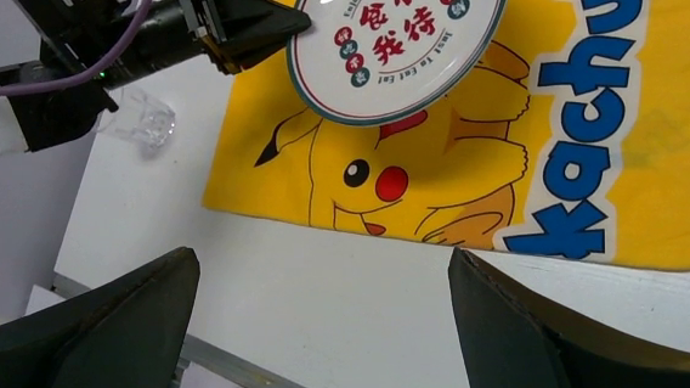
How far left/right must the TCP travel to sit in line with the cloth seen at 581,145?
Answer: Looks like 19.1 centimeters to the right.
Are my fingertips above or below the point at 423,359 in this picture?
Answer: The fingertips appear above the point at 423,359 in the picture.
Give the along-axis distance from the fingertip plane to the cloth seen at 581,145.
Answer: About 18.9 centimeters along the axis.
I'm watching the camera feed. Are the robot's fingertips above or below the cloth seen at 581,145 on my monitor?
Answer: The robot's fingertips appear below the cloth seen at 581,145 in the picture.
